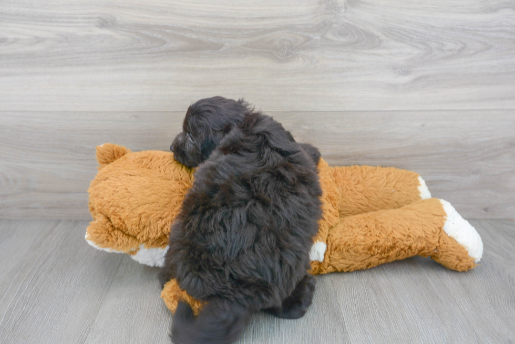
Q1. how far away is the spot at 211,82 from the camera in this shot
[mm]
A1. Approx. 800 mm.

Q2. Can you tell how far the spot at 297,114 is from the camera (mm)?
A2. Approx. 820 mm.

Q3. Let me know the depth of the stuffed animal toy at 338,244. [mm]
A3. Approx. 702 mm.

